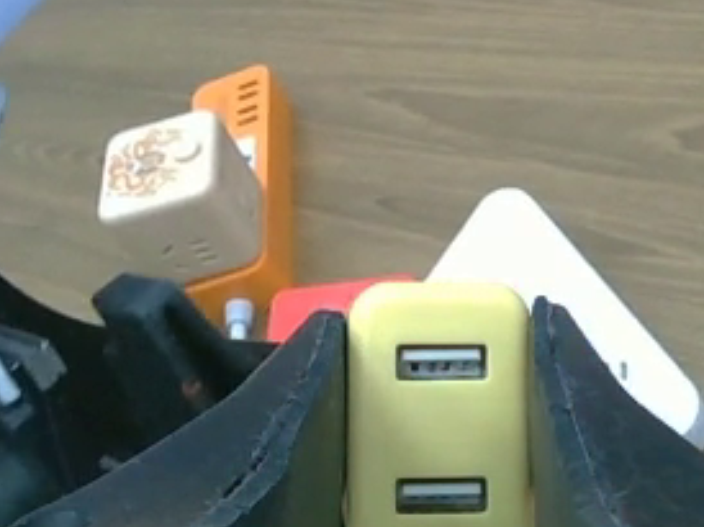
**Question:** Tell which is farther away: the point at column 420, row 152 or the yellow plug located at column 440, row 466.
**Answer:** The point at column 420, row 152

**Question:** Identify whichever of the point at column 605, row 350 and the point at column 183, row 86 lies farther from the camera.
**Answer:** The point at column 183, row 86

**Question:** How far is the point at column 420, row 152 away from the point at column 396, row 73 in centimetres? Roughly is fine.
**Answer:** 7 centimetres

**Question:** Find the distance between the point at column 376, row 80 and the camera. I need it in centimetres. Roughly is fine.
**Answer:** 59 centimetres

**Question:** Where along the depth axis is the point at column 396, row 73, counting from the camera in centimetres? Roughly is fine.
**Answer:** 59 centimetres

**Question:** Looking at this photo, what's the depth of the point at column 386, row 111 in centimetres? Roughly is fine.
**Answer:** 58 centimetres

